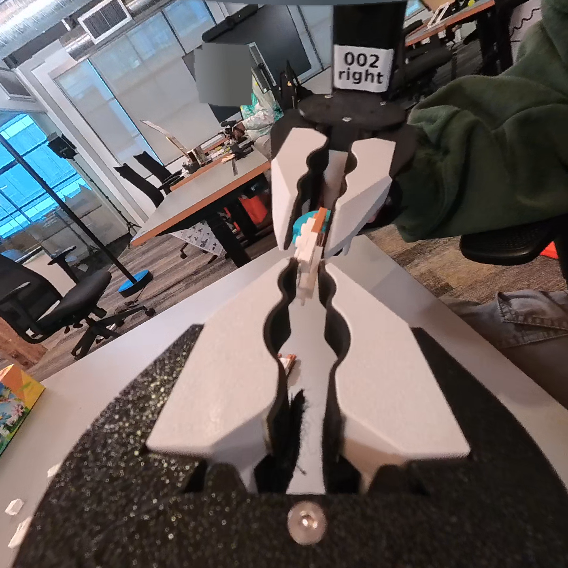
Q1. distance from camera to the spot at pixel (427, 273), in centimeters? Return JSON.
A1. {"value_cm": 136.8}

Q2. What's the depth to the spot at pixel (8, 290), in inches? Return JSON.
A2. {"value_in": 89.5}

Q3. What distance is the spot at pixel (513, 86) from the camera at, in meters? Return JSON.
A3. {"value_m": 0.274}

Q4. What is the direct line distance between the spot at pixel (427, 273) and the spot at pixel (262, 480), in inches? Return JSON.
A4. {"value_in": 52.4}

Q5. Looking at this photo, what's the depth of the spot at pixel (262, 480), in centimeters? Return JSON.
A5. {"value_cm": 21.2}

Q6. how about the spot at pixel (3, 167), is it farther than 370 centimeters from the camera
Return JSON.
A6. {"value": true}

